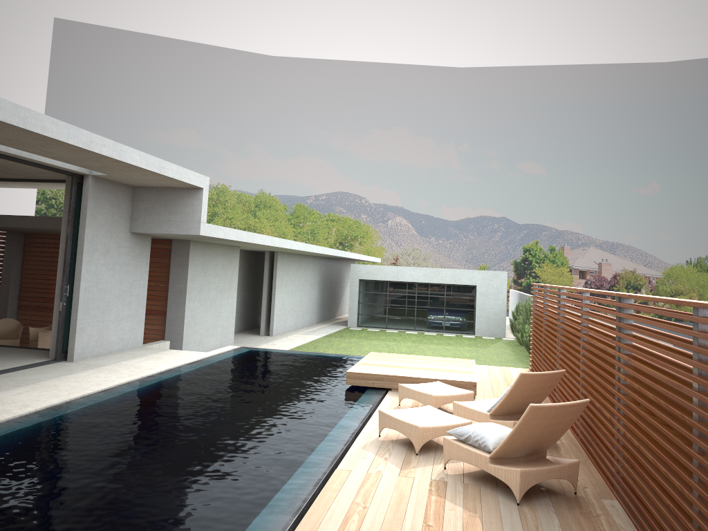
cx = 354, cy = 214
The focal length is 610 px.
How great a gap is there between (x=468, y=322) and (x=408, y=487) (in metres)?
21.6

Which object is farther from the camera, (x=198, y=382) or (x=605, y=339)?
(x=198, y=382)

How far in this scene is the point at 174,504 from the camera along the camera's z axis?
462 centimetres

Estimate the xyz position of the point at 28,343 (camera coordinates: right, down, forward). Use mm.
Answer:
(-8379, 3335, 15704)

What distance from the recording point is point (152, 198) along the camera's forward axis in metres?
12.1

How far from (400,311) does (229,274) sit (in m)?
11.3

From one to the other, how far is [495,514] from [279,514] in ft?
5.43

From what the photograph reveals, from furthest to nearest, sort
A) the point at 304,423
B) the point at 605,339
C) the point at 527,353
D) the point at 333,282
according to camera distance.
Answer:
the point at 333,282 → the point at 527,353 → the point at 304,423 → the point at 605,339

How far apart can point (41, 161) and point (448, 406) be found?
7.22 metres

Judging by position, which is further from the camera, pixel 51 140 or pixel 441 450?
pixel 51 140

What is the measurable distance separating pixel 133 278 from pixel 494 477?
8946 millimetres

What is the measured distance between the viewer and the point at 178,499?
4.72 meters

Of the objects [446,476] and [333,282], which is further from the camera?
[333,282]

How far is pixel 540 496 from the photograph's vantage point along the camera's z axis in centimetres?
516

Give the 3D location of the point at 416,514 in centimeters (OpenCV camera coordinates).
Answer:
(47, 228, 464)

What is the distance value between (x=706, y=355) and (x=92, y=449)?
5.30 meters

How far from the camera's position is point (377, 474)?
18.0ft

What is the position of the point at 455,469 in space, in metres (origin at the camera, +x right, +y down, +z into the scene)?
(0.96, 2.41, 5.76)

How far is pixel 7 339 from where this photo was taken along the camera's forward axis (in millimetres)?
14042

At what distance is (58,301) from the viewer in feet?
35.1

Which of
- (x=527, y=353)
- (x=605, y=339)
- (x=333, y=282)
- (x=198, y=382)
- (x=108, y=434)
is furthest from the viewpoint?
(x=333, y=282)

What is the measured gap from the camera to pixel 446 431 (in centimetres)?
632

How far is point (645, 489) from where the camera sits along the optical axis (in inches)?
173
